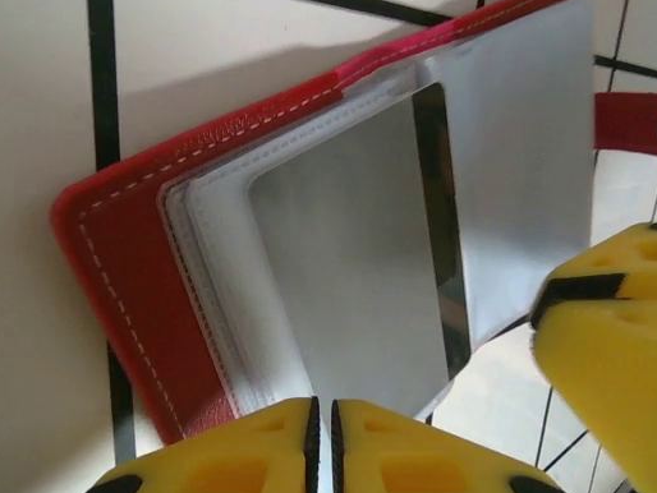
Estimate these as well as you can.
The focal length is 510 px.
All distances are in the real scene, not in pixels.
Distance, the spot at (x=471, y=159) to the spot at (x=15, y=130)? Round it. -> ~4 in.
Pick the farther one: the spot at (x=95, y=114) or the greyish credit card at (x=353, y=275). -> The greyish credit card at (x=353, y=275).
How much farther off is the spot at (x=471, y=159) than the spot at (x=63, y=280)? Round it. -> ~2 in.
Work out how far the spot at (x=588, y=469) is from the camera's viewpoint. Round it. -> ~13 in.
